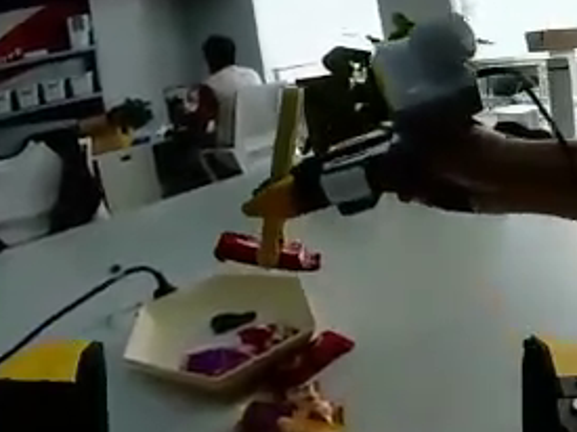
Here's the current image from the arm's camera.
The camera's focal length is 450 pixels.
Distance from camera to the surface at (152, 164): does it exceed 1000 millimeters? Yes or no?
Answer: Yes
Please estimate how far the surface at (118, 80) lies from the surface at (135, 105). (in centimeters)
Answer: About 201.3 centimeters
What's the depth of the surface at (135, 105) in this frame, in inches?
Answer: About 116.9 inches
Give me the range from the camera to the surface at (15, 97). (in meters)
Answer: About 3.923 meters
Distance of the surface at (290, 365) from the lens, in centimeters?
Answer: About 38.6 centimeters
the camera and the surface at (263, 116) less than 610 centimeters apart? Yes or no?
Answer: Yes
